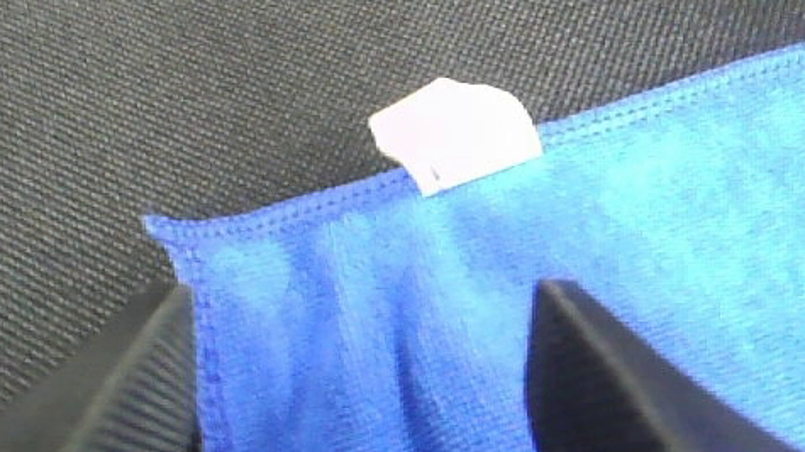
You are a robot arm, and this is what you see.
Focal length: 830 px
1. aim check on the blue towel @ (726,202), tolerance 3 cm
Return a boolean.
false
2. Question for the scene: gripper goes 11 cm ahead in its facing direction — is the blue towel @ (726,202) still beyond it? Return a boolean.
false
